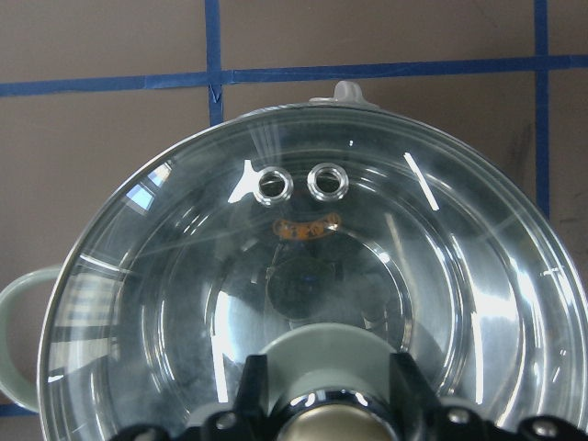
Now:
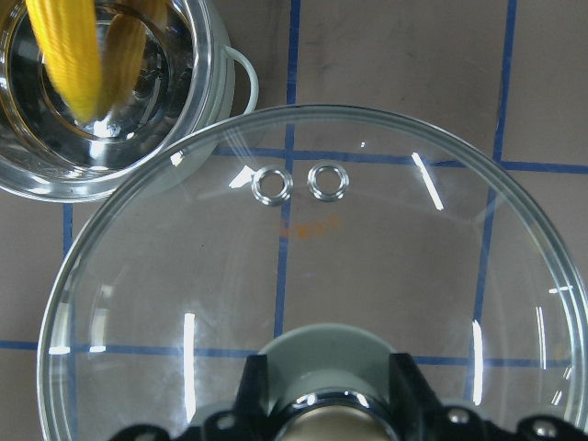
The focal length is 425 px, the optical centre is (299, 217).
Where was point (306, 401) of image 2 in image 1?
moved
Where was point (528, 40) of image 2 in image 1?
out of view
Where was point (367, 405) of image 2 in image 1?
moved
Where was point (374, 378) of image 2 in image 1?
moved
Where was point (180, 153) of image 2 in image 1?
moved
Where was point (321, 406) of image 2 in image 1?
moved
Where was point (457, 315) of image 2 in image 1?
out of view
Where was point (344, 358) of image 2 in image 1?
moved
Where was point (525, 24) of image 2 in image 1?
out of view
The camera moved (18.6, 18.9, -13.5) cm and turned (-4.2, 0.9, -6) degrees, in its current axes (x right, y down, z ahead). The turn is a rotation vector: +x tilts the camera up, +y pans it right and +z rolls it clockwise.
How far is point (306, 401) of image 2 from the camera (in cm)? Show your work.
In image 1: it moved, so can't triangulate
Estimated depth ≈ 13.1 cm
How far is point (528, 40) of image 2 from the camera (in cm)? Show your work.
In image 1: out of view, so can't triangulate
Estimated depth ≈ 46.4 cm
